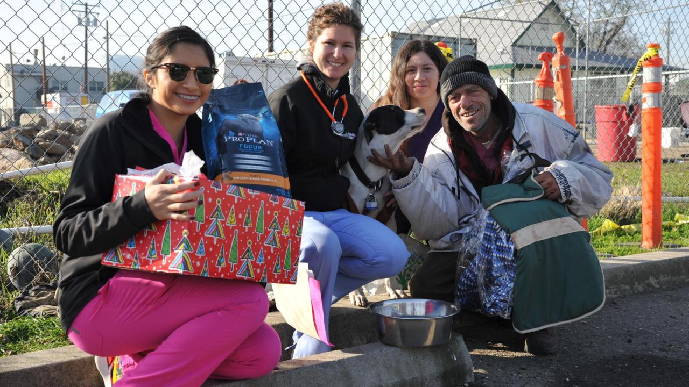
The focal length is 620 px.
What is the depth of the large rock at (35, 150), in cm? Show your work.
Opposite edges: (28, 145), (40, 157)
Real size ≈ 24.4 cm
Size in the image = sqrt((40 - 28)^2 + (157 - 145)^2) = 17 px
Depth = focal length * real size / size in the image = 620 * 24.4 / 17 = 889.9 cm
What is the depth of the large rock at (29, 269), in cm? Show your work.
Opposite edges: (9, 279), (55, 254)
Real size ≈ 32.0 cm
Size in the image = sqrt((55 - 9)^2 + (279 - 254)^2) = 52 px
Depth = focal length * real size / size in the image = 620 * 32.0 / 52 = 381.5 cm
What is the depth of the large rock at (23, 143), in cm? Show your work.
Opposite edges: (13, 136), (29, 146)
Real size ≈ 27.7 cm
Size in the image = sqrt((29 - 13)^2 + (146 - 136)^2) = 19 px
Depth = focal length * real size / size in the image = 620 * 27.7 / 19 = 903.9 cm
